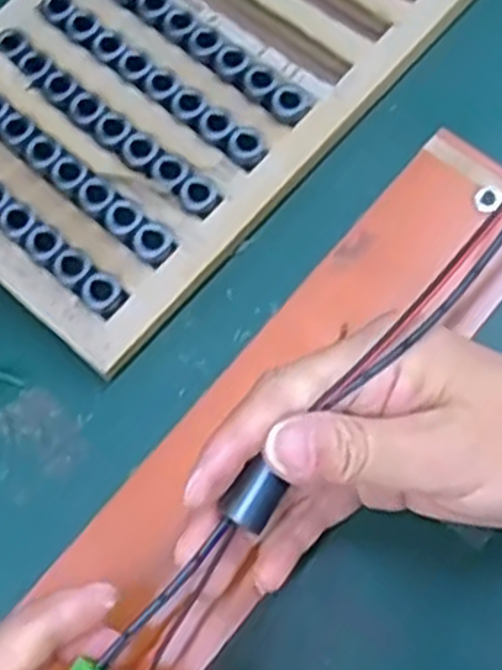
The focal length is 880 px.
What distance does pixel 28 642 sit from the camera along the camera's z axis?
26.8 cm

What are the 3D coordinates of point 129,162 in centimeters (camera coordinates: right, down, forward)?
(-5.6, -7.9, 39.7)

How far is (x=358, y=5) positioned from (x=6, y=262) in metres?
0.215

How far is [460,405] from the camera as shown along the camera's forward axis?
29.5cm

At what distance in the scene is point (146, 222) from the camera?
388 millimetres

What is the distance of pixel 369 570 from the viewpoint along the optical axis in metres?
0.378

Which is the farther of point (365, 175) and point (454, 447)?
point (365, 175)

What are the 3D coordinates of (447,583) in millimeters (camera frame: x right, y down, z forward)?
(79, 100, 379)

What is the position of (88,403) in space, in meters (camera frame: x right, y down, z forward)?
(-0.073, 0.030, 0.396)

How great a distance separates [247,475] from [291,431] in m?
0.024

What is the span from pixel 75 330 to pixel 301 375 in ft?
0.426

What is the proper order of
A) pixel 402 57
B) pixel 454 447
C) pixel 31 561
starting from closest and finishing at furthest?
pixel 454 447, pixel 31 561, pixel 402 57

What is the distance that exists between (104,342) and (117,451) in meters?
0.049

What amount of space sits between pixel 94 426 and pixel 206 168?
12.7 centimetres

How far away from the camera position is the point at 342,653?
0.369 metres

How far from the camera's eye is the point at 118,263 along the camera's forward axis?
0.392 meters

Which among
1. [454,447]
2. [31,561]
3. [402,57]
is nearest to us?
[454,447]

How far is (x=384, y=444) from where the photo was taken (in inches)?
11.51

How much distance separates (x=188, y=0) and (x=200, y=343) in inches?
6.88

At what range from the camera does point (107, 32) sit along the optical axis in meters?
0.414

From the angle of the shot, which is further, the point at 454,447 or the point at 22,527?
the point at 22,527

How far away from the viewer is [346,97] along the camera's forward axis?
41.4cm
